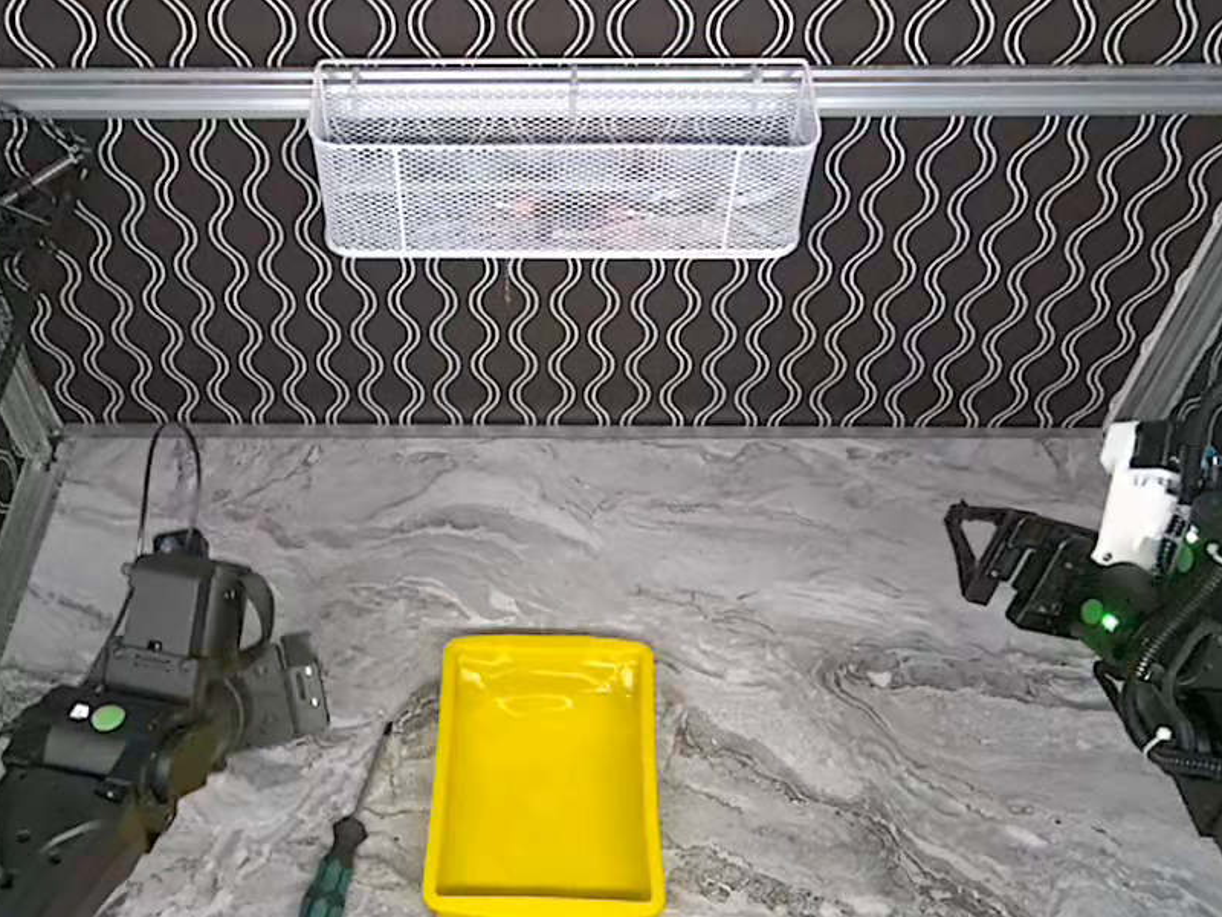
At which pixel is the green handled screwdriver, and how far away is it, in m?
(327, 894), 0.884 m
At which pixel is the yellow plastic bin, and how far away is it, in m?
(547, 755), 0.984 m
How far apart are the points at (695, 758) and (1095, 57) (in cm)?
67.8
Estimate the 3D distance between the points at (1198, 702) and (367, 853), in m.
0.613
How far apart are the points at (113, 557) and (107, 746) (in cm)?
63.2
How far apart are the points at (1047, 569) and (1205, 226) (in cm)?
58.5
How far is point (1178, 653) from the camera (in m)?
0.594
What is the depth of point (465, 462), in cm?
120.8
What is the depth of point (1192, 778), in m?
0.573
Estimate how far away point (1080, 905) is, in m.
0.907
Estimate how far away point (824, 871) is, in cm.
92.5
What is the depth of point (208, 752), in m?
0.603
